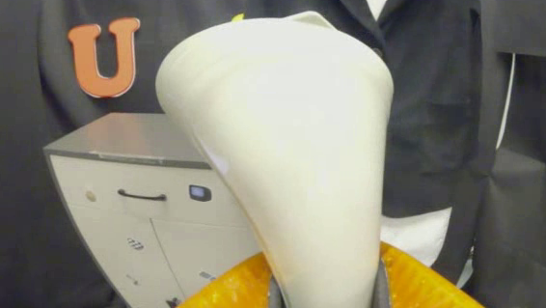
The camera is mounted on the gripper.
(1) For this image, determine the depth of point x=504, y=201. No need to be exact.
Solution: About 94 cm.
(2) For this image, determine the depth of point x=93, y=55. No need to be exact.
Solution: About 84 cm.
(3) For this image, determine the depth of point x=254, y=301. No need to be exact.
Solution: About 10 cm.
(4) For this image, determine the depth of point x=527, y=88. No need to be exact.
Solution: About 76 cm.
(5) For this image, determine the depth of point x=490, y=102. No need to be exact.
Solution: About 89 cm.
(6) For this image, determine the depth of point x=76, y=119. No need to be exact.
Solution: About 91 cm.
